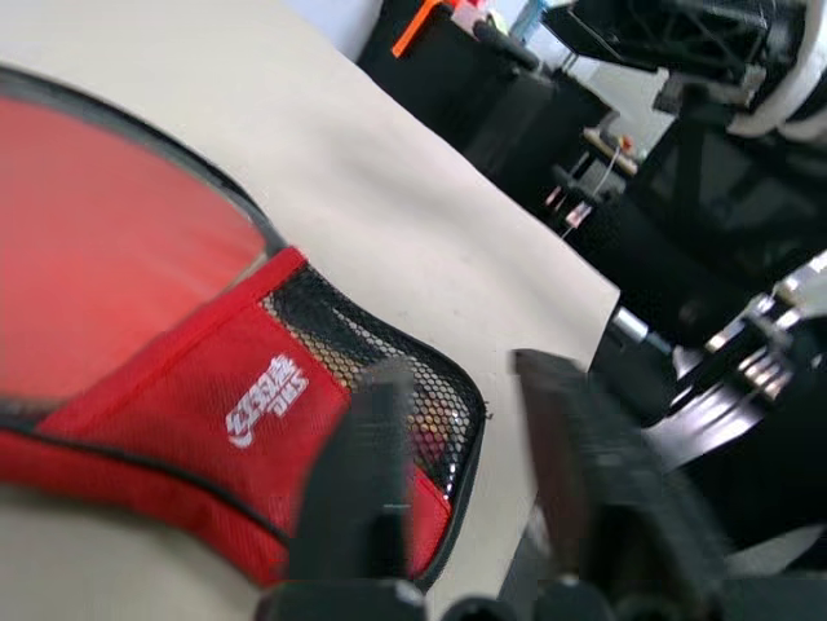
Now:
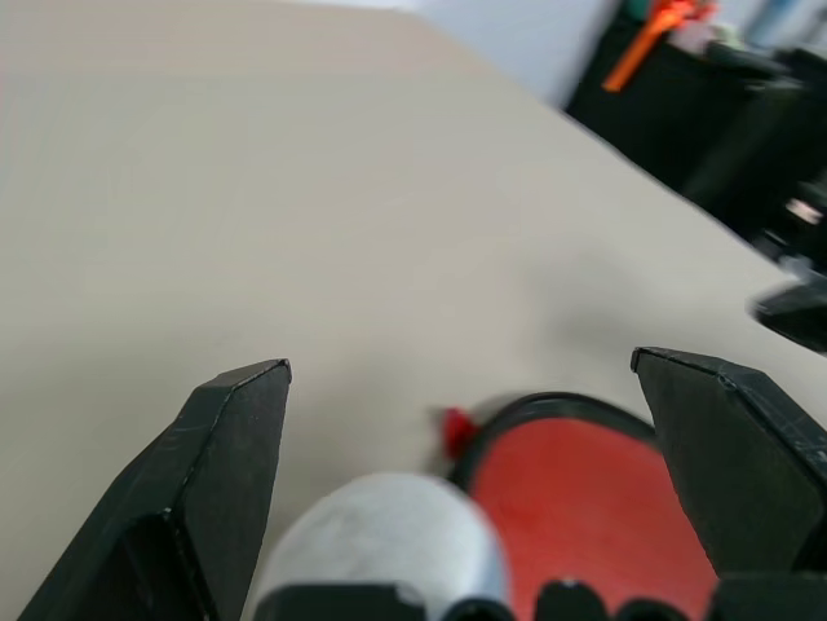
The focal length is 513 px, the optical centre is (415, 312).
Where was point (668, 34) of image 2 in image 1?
[446, 8]
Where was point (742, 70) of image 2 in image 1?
[506, 53]
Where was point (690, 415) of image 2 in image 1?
on the gripper
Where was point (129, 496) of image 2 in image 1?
on the gripper
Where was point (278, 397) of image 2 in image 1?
on the gripper
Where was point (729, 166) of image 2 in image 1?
[494, 140]
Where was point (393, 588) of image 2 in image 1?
on the gripper
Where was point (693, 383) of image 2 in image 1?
on the gripper
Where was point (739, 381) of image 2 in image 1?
on the gripper
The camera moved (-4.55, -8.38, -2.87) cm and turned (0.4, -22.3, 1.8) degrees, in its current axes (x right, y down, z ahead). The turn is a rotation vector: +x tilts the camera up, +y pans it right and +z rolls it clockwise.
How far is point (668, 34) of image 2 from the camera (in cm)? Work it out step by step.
Same point in image 1: (446, 8)
Lens distortion: small
With the camera's turn undone = (446, 8) rotated by (-0.4, 22.3, -1.8) degrees = (651, -23)
Parallax in y = -23 - 34 = -57 px
Pixels from centre = -23 - 312 = -335 px
Depth = (focal length · move down - pixels from centre · move ahead) / parallax = (513 · (-8.38) - (-335) · (-2.87)) / (-57) = (-4298.94 - 961.45) / (-57) = -5260.39 / (-57) = 92.3 cm
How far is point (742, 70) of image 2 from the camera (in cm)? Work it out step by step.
Same point in image 1: (506, 53)
Lens distortion: small
With the camera's turn undone = (506, 53) rotated by (-0.4, 22.3, -1.8) degrees = (729, 10)
Parallax in y = 10 - 70 = -60 px
Pixels from centre = 10 - 312 = -302 px
Depth = (focal length · move down - pixels from centre · move ahead) / parallax = (513 · (-8.38) - (-302) · (-2.87)) / (-60) = (-4298.94 - 866.74) / (-60) = -5165.68 / (-60) = 86.1 cm
